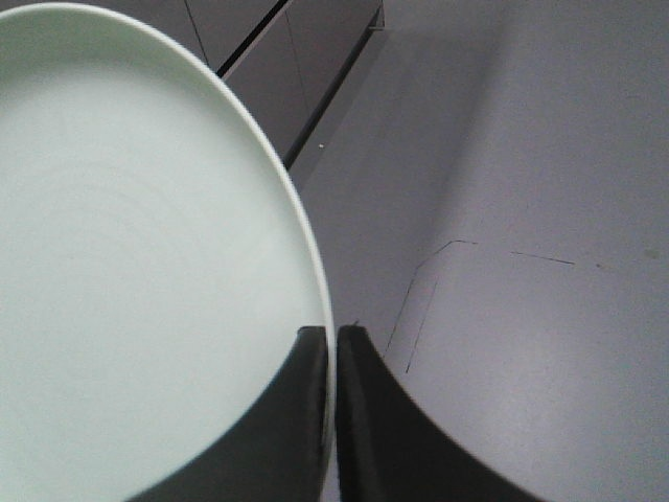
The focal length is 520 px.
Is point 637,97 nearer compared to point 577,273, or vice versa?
point 577,273

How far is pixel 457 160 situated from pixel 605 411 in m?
0.826

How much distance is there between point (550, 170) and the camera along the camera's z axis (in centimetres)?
146.4

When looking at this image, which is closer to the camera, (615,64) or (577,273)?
(577,273)

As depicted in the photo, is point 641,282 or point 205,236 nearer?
point 205,236

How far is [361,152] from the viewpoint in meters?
1.705

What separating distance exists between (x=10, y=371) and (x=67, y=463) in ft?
0.123

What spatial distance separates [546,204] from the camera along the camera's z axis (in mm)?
1379

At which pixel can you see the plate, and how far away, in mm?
(137, 263), 170 mm

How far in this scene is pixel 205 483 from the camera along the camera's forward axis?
60 mm

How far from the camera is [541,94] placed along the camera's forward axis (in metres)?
1.726

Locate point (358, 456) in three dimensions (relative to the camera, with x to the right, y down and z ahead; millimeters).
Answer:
(3, 30, 70)

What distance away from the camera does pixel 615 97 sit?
1.635 meters

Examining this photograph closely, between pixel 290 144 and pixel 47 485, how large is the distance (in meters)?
1.469

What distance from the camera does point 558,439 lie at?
3.191 ft

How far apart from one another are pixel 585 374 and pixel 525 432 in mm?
177

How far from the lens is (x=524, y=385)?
3.449 ft

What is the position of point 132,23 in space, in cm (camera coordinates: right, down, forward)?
(-6.1, -6.3, 15.6)
